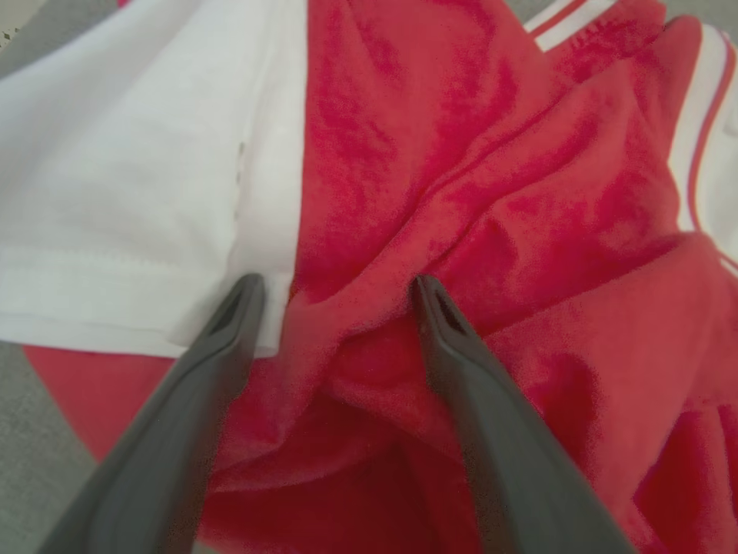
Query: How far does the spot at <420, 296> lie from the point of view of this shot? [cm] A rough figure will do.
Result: About 10 centimeters.
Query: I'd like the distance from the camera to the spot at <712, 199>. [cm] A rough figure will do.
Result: Around 13 centimeters.
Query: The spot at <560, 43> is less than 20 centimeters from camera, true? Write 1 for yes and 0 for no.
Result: 1
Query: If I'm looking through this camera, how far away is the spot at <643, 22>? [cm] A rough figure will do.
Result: 13 centimeters, roughly.
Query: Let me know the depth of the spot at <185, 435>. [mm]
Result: It's 64 millimeters away.
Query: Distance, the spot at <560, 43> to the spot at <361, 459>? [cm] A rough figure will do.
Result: Straight line: 16 centimeters.
